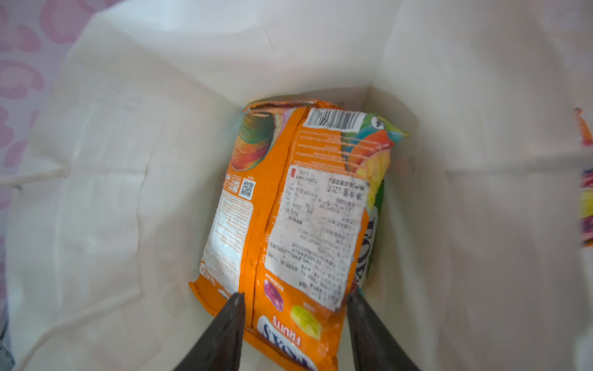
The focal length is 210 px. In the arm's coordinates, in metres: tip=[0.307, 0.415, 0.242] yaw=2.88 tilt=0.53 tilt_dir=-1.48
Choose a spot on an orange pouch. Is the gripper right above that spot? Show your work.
Orange pouch: pixel (307, 166)
Going straight down, the gripper lands at: (299, 287)
Gap right in the picture ≈ 0.004 m
Gap up in the picture ≈ 0.061 m
Picture right, in the arm's axes = (cos(yaw), sin(yaw)) = (cos(2.88), sin(2.88)) = (-0.966, 0.259)
Picture up, in the arm's axes = (-sin(yaw), cos(yaw)) = (-0.259, -0.966)
Move = gap right × picture right + gap up × picture up = 0.004 × (-0.966, 0.259) + 0.061 × (-0.259, -0.966) = (-0.020, -0.058) m
New position = tip + move = (0.307, 0.415) + (-0.020, -0.058) = (0.287, 0.357) m
Length of the move = √((-0.020)² + (-0.058)²) = 0.061 m
Lined up (within 0.02 m)? 0.061 ≥ 0.02, so no
